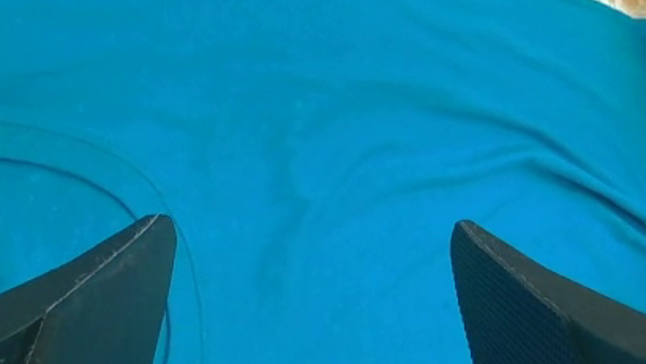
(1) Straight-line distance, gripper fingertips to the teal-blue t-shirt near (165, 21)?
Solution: Approx. 18.6 cm
